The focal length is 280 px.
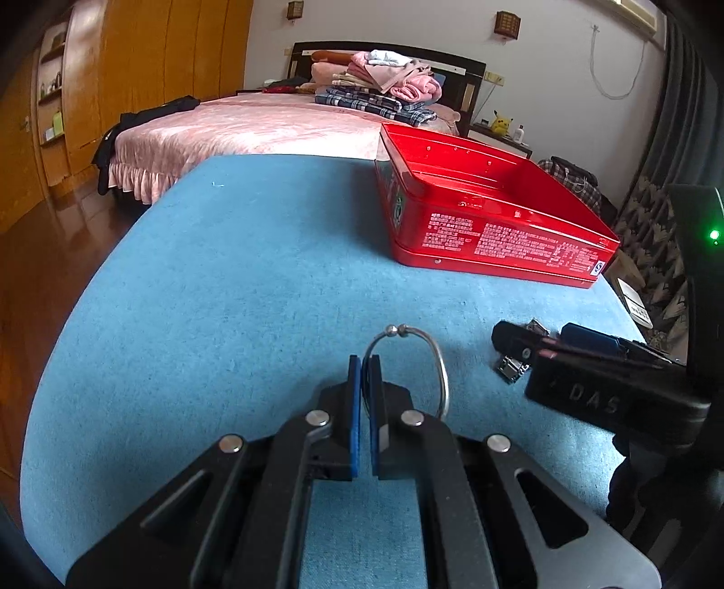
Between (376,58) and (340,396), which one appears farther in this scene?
(376,58)

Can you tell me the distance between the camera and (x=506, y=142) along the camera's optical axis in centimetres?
153.0

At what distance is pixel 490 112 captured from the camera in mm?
1727

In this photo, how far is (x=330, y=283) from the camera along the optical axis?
18.5 centimetres

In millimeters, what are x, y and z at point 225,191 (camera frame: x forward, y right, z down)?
(264, -153, -117)

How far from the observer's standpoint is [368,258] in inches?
8.26

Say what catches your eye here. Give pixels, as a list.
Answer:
- thin silver bangle (419,362)

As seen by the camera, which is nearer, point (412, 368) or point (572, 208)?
point (412, 368)

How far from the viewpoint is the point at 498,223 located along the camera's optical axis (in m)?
0.18

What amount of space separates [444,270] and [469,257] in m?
0.02

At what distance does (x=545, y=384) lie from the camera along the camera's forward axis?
0.274 feet

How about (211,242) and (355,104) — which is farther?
(355,104)

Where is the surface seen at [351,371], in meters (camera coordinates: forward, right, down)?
(0.106, -0.005, 0.029)

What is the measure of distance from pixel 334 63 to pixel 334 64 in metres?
0.01

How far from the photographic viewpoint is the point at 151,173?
2.450ft

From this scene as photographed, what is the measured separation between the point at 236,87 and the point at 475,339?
388.6 centimetres

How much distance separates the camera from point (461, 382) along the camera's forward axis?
0.14 m

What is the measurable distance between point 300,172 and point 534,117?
231.0 cm
